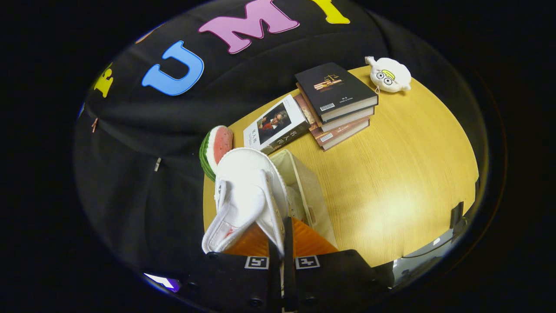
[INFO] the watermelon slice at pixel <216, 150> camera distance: 49.9 cm.
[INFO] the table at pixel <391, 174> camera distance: 27.8 cm.
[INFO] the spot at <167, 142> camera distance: 69.2 cm.
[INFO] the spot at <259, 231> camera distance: 10.5 cm.
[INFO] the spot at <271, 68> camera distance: 52.3 cm.
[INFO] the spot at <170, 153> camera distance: 76.6 cm.
